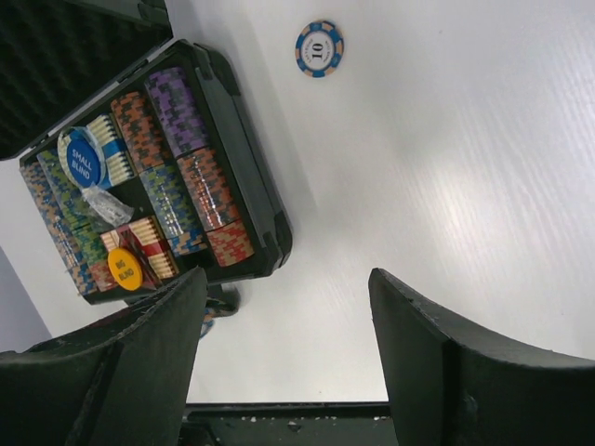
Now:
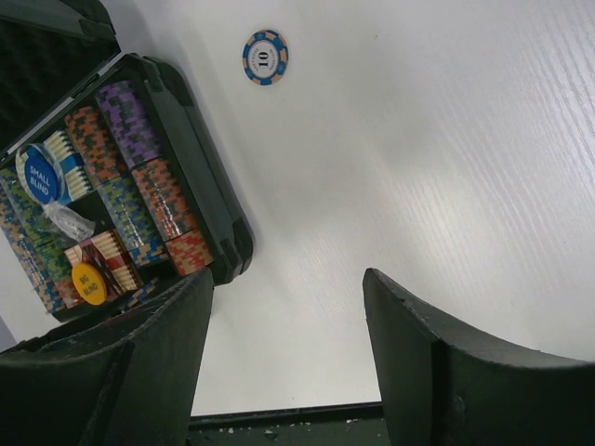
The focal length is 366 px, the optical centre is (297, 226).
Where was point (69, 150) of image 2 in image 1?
[112, 134]
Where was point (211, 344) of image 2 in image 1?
[240, 334]
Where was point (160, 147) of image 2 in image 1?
[207, 136]
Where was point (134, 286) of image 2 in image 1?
[170, 274]
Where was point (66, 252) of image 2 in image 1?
[102, 236]
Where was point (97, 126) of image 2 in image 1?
[143, 112]
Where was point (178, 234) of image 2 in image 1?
[220, 225]
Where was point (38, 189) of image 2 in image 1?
[79, 172]
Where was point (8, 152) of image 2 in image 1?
[49, 134]
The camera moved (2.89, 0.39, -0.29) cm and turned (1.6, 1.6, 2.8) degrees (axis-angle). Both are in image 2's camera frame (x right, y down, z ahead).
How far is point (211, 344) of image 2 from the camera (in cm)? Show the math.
Match in image 1: (240, 334)
Lens distortion: small
With the camera's turn undone = (240, 334) rotated by (-1.6, -1.6, -2.8) degrees = (235, 349)
Disparity in x = 235 - 211 = 24 px
Pixels from centre = 235 - 297 = -62 px
Depth = (focal length · move right - pixels from centre · move ahead) / disparity = (366 · 2.89 - (-62) · (-0.29)) / 24 = (1057.74 - 17.98) / 24 = 1039.76 / 24 = 43.3 cm
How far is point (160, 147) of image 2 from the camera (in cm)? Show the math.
Match in image 1: (207, 136)
Lens distortion: small
With the camera's turn undone = (207, 136) rotated by (-1.6, -1.6, -2.8) degrees = (193, 151)
Disparity in x = 193 - 160 = 33 px
Pixels from centre = 193 - 297 = -104 px
Depth = (focal length · move right - pixels from centre · move ahead) / disparity = (366 · 2.89 - (-104) · (-0.29)) / 33 = (1057.74 - 30.16) / 33 = 1027.58 / 33 = 31.1 cm
